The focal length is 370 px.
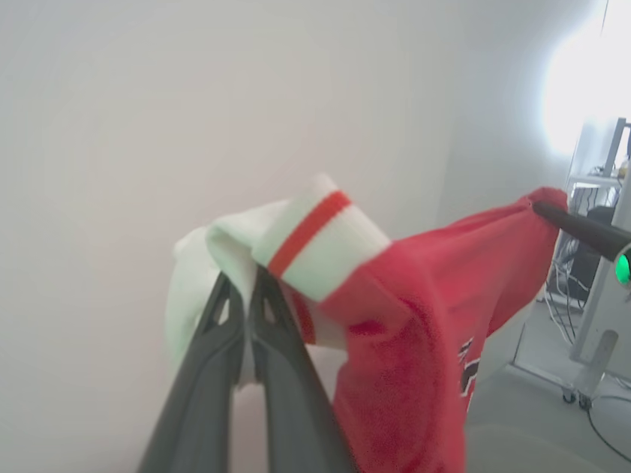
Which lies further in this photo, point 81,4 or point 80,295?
point 80,295

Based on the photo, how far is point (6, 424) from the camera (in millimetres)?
224

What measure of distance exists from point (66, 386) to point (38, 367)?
0.027m

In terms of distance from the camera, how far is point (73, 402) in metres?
0.254

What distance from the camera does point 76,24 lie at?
19.2 cm

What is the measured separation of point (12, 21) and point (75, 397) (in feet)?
0.840

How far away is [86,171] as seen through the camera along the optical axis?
8.61 inches

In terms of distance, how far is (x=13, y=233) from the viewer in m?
0.201

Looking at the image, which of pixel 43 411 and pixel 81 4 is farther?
pixel 43 411

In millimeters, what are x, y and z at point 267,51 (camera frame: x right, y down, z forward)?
(-38, -150, 287)

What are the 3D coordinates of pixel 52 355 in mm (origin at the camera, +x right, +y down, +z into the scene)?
(-184, 85, 235)

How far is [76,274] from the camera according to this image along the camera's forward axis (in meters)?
0.234

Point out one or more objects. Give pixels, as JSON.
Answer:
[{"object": "garment", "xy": [410, 330]}]

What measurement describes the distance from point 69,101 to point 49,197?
6.2cm

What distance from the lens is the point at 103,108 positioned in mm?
215

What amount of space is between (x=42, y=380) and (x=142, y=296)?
0.290 ft

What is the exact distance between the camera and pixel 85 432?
0.266m
